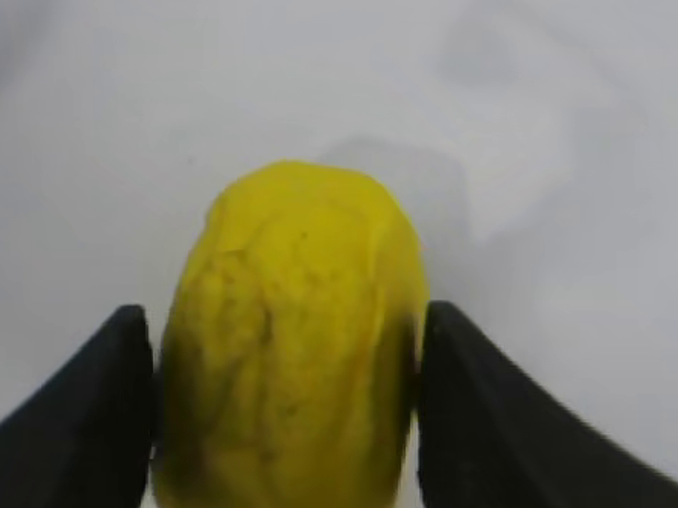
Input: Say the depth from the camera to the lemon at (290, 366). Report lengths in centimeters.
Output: 10.5 centimeters
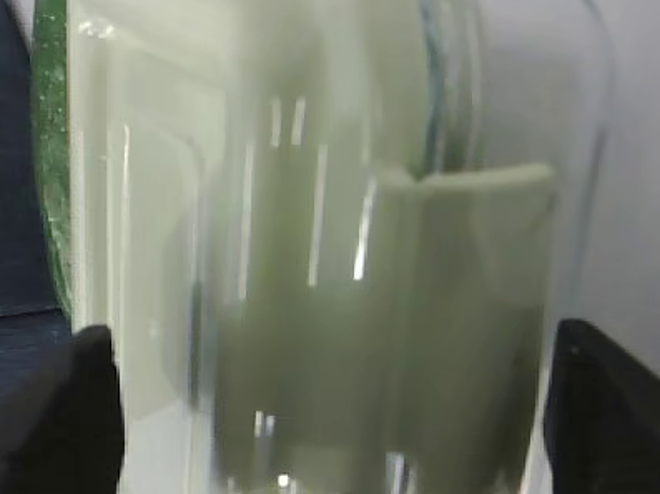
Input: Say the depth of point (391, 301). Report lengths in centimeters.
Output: 10.3 centimeters
